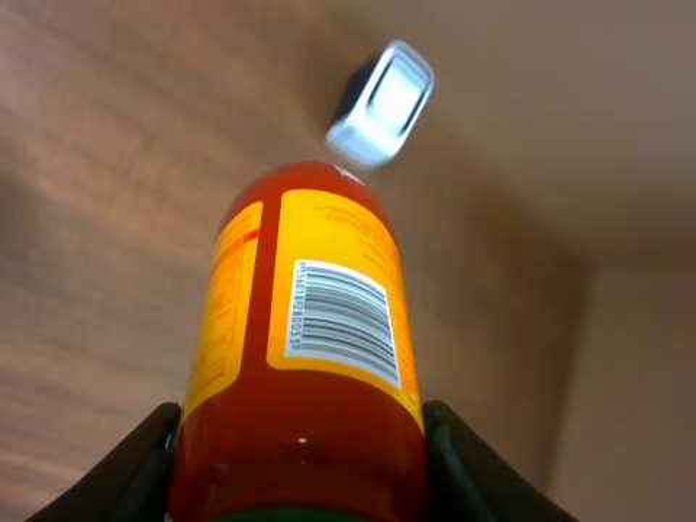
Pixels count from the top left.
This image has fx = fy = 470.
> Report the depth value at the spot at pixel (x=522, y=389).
867 mm
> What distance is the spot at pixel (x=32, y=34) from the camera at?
402 mm
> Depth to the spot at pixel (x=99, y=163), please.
434 mm
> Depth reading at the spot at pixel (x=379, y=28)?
622 mm
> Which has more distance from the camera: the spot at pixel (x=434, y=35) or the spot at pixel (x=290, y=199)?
the spot at pixel (x=434, y=35)
